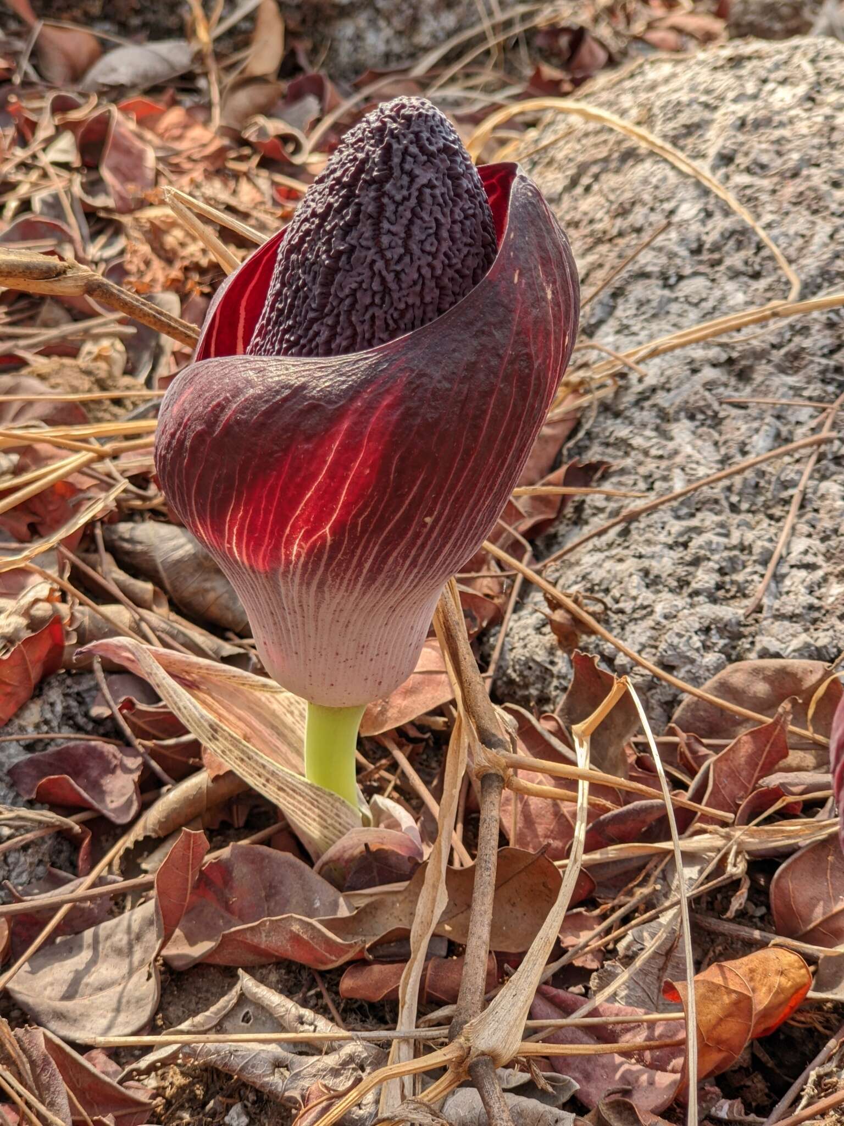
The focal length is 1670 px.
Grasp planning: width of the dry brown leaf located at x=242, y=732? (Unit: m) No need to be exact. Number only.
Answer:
0.02
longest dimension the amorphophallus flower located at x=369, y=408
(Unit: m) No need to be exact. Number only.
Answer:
0.13
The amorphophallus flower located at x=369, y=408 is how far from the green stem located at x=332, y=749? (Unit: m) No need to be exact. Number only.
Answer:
0.11
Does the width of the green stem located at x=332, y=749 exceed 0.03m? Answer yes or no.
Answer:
no
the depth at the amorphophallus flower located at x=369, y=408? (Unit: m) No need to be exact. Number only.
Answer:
0.30
